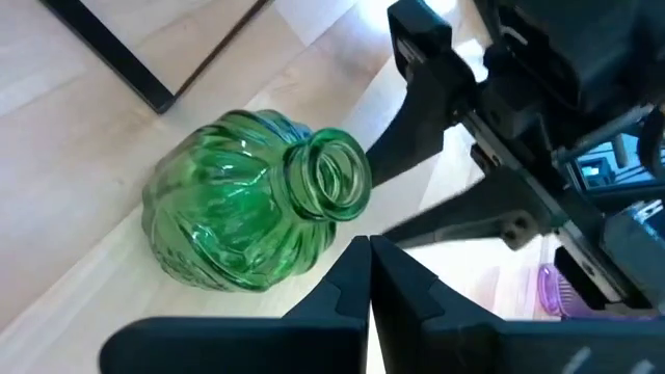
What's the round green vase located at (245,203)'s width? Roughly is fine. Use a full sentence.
The width across the round green vase located at (245,203) works out to 8 cm.

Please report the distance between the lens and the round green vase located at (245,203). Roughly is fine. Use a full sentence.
The distance between the lens and the round green vase located at (245,203) is 11 cm.

